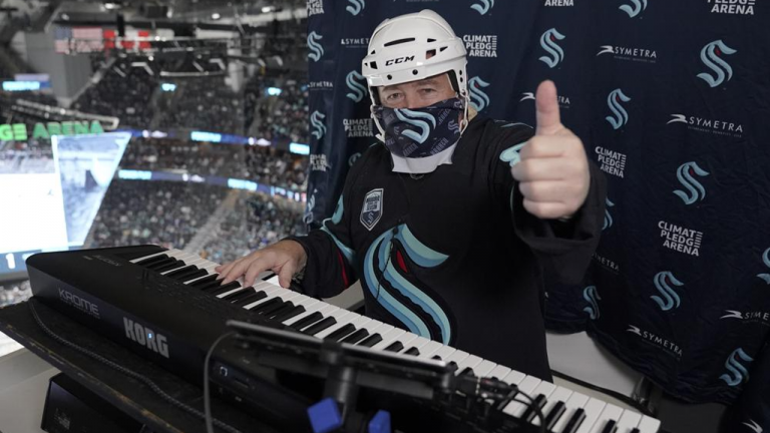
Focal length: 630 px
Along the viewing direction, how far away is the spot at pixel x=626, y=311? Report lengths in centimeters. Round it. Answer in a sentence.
The range from the camera to the spot at pixel x=626, y=311 is 201 cm.
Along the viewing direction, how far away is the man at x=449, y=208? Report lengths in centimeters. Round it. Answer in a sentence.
The range from the camera to the man at x=449, y=208 is 143 cm.
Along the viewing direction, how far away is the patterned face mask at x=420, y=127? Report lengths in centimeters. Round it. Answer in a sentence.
The range from the camera to the patterned face mask at x=420, y=127 is 140 cm.
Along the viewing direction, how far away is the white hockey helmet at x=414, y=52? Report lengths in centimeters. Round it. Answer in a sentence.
The range from the camera to the white hockey helmet at x=414, y=52 is 139 cm.
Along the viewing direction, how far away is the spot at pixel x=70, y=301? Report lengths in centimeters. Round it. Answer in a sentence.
The range from the camera to the spot at pixel x=70, y=301 is 133 cm.
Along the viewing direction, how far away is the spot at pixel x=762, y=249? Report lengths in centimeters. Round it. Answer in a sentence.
The range from the camera to the spot at pixel x=762, y=249 is 171 cm.
